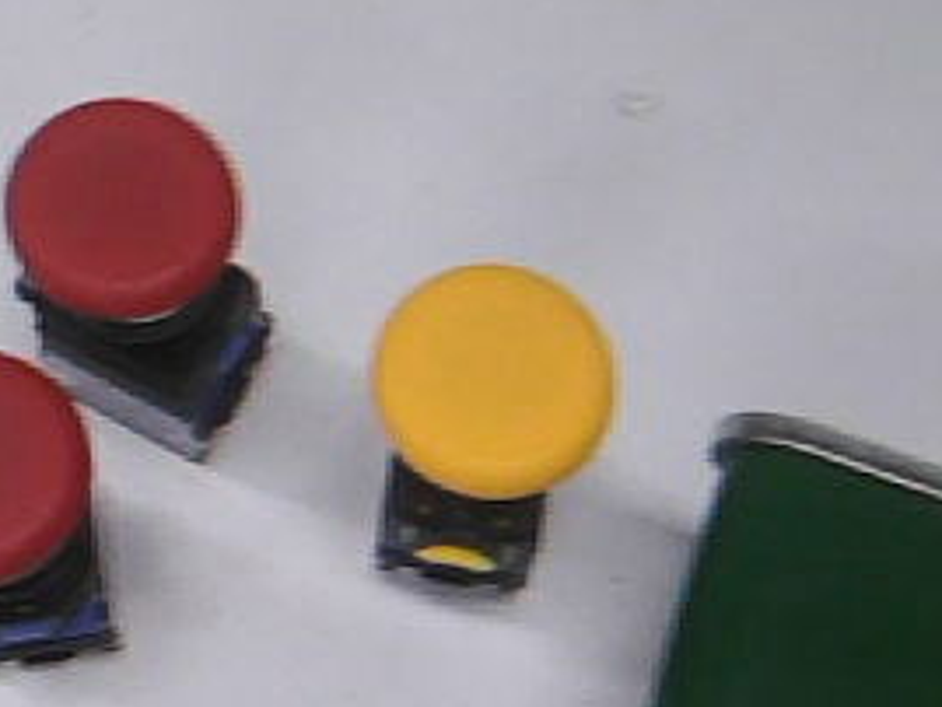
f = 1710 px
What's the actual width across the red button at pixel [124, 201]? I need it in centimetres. 3.6 centimetres, roughly.
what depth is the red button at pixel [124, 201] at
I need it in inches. Around 10.8 inches.
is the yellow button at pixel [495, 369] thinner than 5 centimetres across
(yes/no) yes
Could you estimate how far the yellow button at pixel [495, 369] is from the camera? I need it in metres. The yellow button at pixel [495, 369] sits about 0.267 metres away.
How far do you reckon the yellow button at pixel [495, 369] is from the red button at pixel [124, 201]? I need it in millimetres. I get 66 millimetres.
